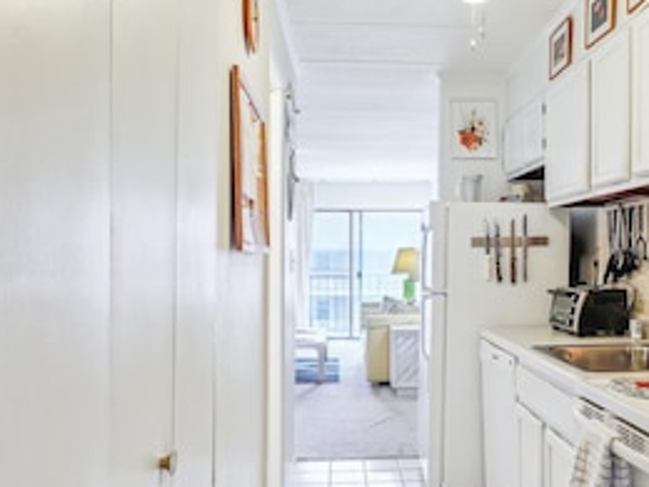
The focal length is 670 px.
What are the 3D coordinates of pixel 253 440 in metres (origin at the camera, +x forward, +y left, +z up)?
(2.15, 0.21, -0.63)

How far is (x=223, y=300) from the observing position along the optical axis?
1601 millimetres

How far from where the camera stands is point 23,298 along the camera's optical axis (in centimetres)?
63

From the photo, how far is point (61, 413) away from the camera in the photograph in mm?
721

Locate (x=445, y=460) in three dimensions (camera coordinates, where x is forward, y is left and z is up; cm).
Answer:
(343, -65, -114)

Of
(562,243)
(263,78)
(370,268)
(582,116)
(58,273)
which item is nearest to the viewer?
(58,273)

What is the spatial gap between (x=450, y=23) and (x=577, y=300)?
1451mm

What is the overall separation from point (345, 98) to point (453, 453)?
8.26 feet

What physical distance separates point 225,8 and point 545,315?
2.45 m

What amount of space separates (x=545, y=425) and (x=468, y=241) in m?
1.29

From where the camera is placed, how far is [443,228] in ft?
11.4

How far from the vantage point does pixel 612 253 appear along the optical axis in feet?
10.2

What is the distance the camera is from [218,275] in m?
1.53

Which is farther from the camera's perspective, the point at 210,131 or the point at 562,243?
the point at 562,243

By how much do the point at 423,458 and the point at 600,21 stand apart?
247 cm

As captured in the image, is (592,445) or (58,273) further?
(592,445)

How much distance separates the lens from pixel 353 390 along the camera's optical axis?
6215 mm

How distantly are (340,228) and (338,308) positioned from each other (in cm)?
117

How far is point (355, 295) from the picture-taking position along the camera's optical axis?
381 inches

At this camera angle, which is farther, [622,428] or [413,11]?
[413,11]

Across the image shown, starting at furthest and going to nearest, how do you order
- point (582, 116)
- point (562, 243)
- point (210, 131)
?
point (562, 243)
point (582, 116)
point (210, 131)

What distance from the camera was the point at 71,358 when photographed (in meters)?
0.74

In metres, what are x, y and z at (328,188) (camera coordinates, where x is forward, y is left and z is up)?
(9.41, -0.10, 0.76)
